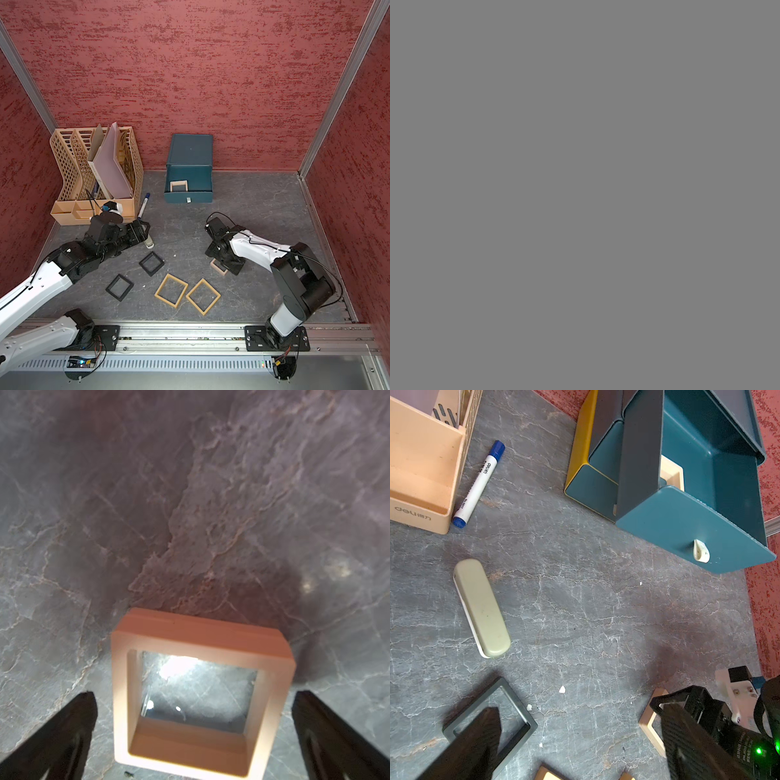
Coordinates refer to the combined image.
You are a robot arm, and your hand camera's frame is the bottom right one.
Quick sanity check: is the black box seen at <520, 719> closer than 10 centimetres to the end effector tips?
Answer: no
